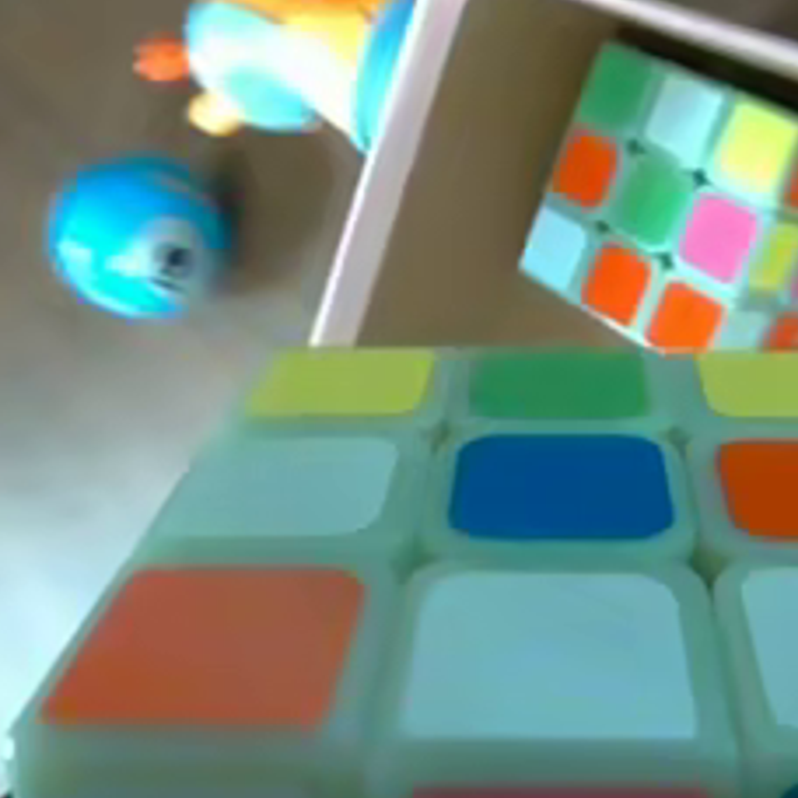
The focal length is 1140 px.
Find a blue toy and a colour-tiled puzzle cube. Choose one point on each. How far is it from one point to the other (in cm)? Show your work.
Blue toy: pixel (141, 229), depth ≈ 39.4 cm
Colour-tiled puzzle cube: pixel (715, 218), depth ≈ 23.1 cm
Difference across the image ≈ 17.1 cm
Depth difference = 39.4 - 23.1 = 16.3 cm
Distance = sqrt(difference across the image^2 + depth difference^2) = sqrt(17.1^2 + 16.3^2) = 23.6 cm
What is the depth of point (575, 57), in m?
0.26
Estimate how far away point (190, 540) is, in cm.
7.8
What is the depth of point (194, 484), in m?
0.09
